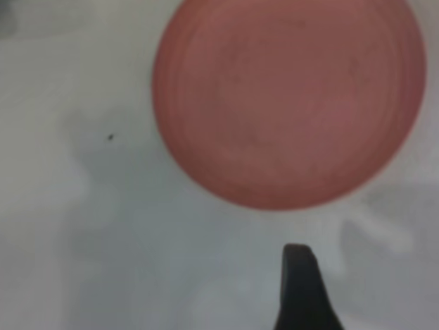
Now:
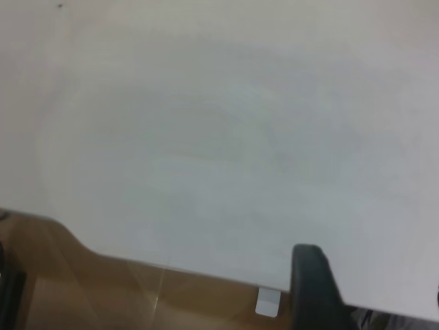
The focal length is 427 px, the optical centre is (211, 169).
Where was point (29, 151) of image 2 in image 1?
out of view
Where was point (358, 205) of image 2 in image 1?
out of view
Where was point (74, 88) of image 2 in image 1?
[130, 254]
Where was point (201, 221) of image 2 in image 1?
out of view
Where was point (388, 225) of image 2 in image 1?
out of view
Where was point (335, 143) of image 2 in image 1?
out of view
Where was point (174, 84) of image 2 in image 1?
[255, 243]
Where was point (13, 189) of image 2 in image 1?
out of view
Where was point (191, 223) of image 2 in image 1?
out of view
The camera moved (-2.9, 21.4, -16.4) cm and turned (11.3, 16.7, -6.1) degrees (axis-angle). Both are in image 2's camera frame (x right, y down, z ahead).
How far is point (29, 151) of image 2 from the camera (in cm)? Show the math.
In image 1: out of view, so can't triangulate
Depth by eye ≈ 44.8 cm
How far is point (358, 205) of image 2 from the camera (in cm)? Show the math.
In image 1: out of view, so can't triangulate
Depth by eye ≈ 43.1 cm
